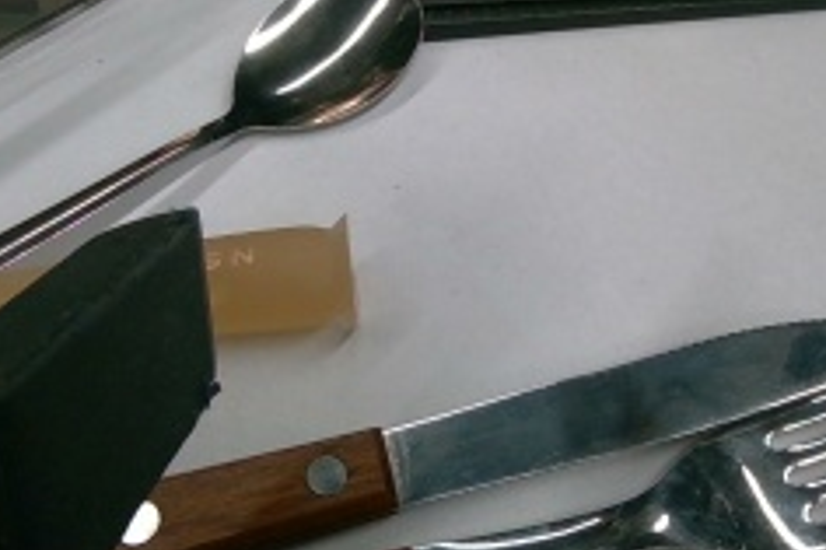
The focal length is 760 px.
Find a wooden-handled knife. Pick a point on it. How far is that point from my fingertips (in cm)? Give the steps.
Where the fingertips would meet: at (551, 243), depth ≈ 11.4 cm
Wooden-handled knife: at (586, 422), depth ≈ 12.9 cm
Forward = object depth - fingertip depth = 12.9 - 11.4 = 1.5 cm
Right of the fingertips ≈ 0.7 cm
Down from the fingertips ≈ 3.1 cm
Straight-line distance = sqrt(forward^2 + right^2 + down^2) = sqrt(1.5^2 + 0.7^2 + 3.1^2) = 3.5 cm
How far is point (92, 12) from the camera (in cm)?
19.0
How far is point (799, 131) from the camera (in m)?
0.186
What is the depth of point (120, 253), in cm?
7.9
